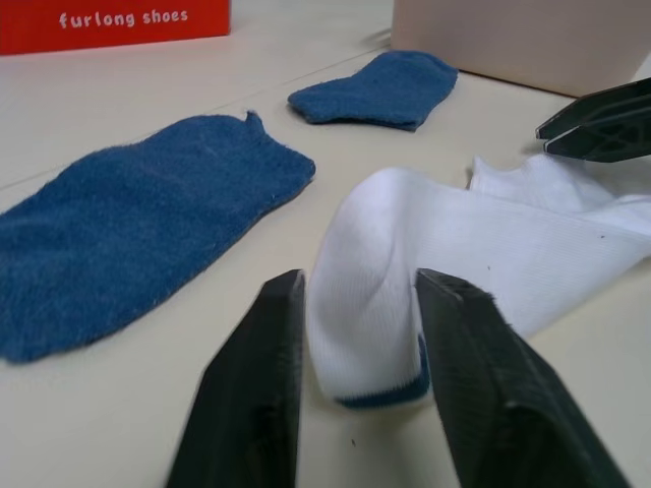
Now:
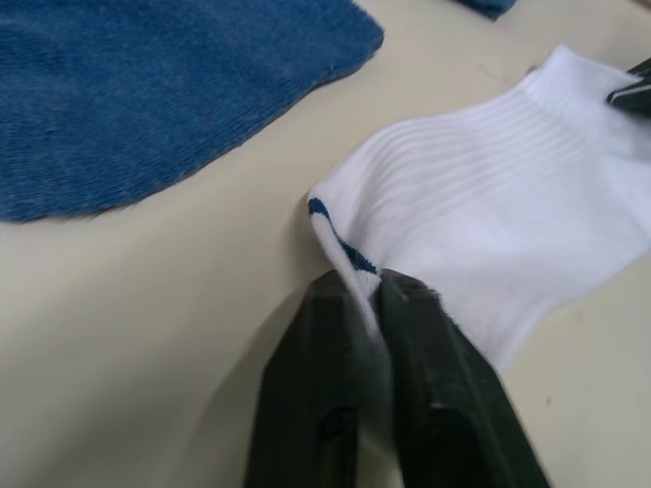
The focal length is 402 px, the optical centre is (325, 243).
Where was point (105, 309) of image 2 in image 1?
[103, 425]
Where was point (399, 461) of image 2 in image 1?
on the gripper
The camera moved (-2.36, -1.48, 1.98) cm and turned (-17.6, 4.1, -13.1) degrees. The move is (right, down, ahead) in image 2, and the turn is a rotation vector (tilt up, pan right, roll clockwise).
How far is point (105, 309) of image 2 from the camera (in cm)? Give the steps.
Match in image 1: (103, 425)
Lens distortion: small
Corrected for the turn = (103, 425) rotated by (17.6, -4.1, 13.1) degrees = (59, 241)
Disparity in y = 241 - 309 = -68 px
Pixels from centre = 241 - 243 = -2 px
Depth = (focal length · move down - pixels from centre · move ahead) / disparity = (402 · (-1.48) - (-2) · 1.98) / (-68) = (-594.96 - (-3.96)) / (-68) = -591 / (-68) = 8.7 cm
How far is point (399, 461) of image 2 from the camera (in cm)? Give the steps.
Match in image 1: it moves with the camera, so can't triangulate
Depth by eye ≈ 6.5 cm
